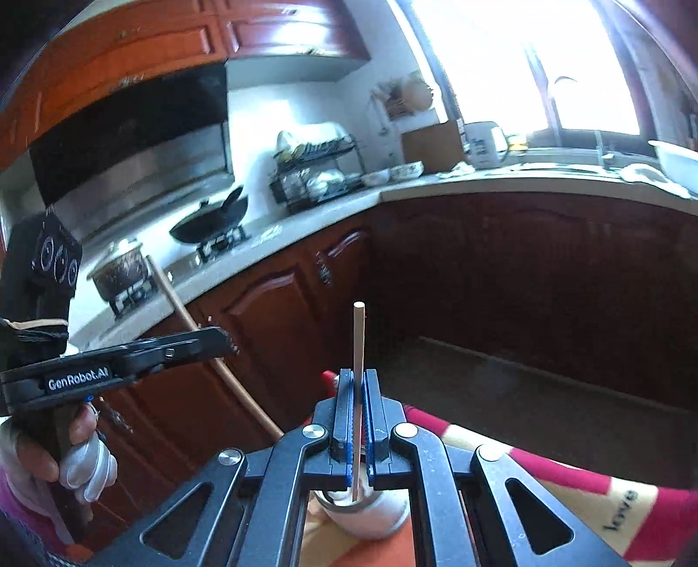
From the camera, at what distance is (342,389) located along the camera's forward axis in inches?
4.01

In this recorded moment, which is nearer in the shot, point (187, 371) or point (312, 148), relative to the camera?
point (187, 371)

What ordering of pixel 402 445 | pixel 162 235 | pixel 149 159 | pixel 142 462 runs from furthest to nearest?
1. pixel 162 235
2. pixel 149 159
3. pixel 142 462
4. pixel 402 445

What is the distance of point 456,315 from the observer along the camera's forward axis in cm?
108.1

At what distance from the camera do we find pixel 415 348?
1.31 meters

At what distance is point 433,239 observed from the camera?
0.96 metres

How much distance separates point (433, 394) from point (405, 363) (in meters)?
0.24

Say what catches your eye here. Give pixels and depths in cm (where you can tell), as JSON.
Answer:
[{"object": "white cup", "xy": [371, 517], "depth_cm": 23.0}, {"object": "thin pale wooden stick", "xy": [359, 349]}, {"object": "stove", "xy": [216, 246], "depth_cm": 91.3}]

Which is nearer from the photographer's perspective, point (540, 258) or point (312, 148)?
point (540, 258)

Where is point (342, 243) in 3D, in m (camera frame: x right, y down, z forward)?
(-0.034, -0.244, 0.964)

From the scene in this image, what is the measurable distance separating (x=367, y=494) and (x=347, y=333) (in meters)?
0.84

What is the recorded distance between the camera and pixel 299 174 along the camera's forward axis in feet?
3.85

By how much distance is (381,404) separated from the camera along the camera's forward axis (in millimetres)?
93

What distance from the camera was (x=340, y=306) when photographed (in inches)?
39.91

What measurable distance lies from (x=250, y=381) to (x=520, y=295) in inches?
37.79

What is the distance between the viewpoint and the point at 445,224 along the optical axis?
0.89 metres

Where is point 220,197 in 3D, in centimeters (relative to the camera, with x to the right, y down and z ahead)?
(-62.6, -54.2, 110.3)

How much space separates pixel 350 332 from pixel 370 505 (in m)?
0.86
